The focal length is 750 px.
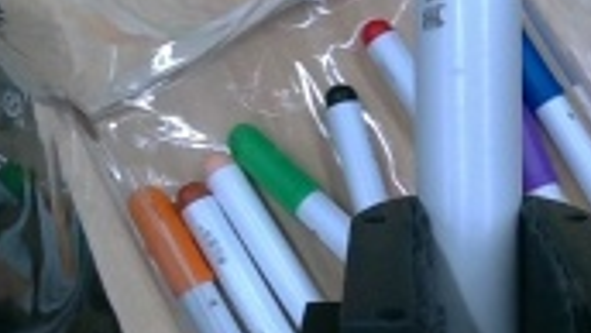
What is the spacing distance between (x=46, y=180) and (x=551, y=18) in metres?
0.230

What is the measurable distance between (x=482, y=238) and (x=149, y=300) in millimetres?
232

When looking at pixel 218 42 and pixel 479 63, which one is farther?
pixel 218 42

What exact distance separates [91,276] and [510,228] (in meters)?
0.250

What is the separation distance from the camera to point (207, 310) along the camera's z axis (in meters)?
0.295

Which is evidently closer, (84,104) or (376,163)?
(376,163)

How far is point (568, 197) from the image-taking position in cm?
30.5

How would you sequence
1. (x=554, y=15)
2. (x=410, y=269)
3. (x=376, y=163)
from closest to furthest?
(x=410, y=269), (x=376, y=163), (x=554, y=15)

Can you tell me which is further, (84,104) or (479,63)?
(84,104)

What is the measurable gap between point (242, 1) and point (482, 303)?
26.3 centimetres

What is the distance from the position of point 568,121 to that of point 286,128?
0.119 metres

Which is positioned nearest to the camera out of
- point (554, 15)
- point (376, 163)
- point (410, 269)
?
point (410, 269)

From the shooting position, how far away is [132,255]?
12.45 inches

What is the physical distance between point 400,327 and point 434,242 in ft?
0.102

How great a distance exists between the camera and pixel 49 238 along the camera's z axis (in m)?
0.328

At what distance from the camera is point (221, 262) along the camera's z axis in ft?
0.981

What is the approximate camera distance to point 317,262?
0.309 m

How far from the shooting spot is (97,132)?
0.330 m

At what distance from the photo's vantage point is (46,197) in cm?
33.0

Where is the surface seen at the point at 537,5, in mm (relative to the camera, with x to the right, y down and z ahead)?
(110, -73, 330)

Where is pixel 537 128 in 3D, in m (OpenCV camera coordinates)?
(0.103, -0.016, 0.306)

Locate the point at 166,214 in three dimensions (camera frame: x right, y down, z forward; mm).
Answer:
(-50, 20, 308)

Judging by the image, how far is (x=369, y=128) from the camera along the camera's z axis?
0.321 metres
